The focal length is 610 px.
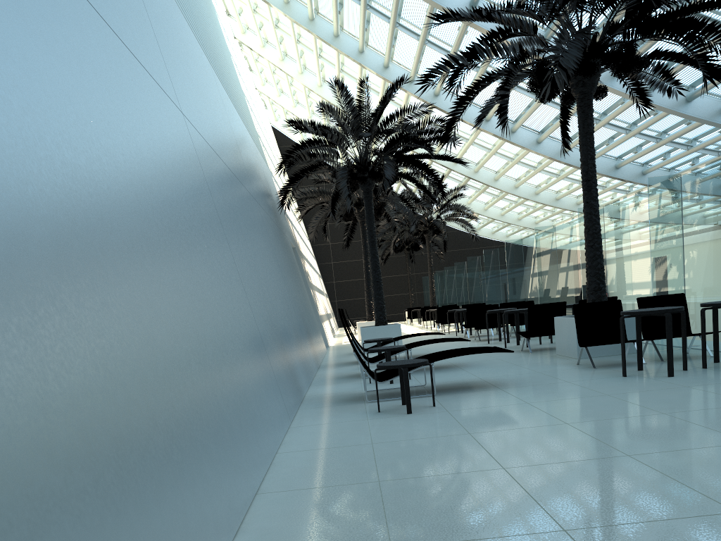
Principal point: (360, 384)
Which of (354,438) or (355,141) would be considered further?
(355,141)

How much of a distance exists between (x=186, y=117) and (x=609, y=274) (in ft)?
29.3

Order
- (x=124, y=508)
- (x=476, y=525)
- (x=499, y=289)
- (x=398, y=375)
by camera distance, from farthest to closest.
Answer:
(x=499, y=289) > (x=398, y=375) > (x=476, y=525) > (x=124, y=508)

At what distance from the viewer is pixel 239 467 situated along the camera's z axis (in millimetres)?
3780

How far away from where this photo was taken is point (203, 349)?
3853mm

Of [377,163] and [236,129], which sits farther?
[377,163]

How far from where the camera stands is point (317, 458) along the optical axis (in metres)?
4.79

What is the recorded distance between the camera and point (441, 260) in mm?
36386

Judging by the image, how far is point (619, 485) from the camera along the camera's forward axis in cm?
344

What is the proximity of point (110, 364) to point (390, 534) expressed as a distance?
155cm

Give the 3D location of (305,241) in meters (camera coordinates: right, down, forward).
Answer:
(-2.81, -7.39, 31.62)

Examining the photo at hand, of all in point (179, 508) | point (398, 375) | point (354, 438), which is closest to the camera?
point (179, 508)

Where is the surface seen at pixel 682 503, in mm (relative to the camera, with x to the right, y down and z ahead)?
(1616, 594, 3080)

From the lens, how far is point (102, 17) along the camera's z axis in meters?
4.10

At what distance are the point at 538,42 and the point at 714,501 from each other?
9785mm

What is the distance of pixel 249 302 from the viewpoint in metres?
6.35

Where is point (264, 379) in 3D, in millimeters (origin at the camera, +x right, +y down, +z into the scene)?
(-895, -51, 5715)

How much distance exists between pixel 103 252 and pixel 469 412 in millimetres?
4136

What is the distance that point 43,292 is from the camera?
80.2 inches

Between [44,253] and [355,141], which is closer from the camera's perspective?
[44,253]

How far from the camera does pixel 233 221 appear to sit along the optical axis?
7.14 m

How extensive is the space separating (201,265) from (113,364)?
2373mm

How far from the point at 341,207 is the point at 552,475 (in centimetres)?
1729
